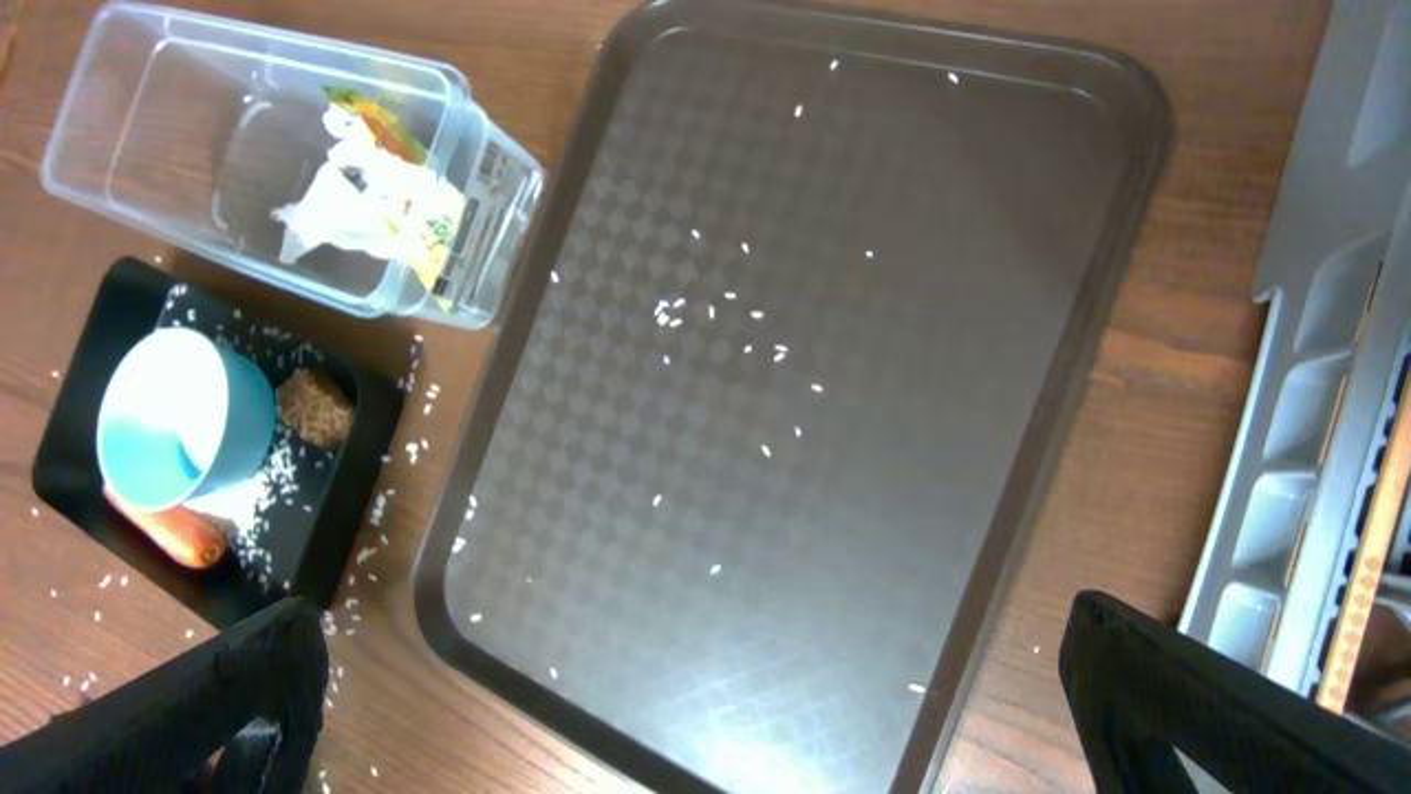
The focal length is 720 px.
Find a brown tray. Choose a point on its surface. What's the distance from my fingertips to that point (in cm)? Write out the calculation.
Where the fingertips would meet: at (697, 656), depth: about 9.5 cm
Brown tray: at (869, 173), depth: about 36.7 cm
Forward = object depth - fingertip depth = 36.7 - 9.5 = 27.2 cm
Right of the fingertips: about 8.8 cm
Down from the fingertips: about -14.8 cm
Total distance = sqrt(forward^2 + right^2 + down^2) = sqrt(27.2^2 + 8.8^2 + (-14.8)^2) = 32.2 cm
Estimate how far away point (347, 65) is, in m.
0.389
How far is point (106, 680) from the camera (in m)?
0.522
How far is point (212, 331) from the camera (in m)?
0.522
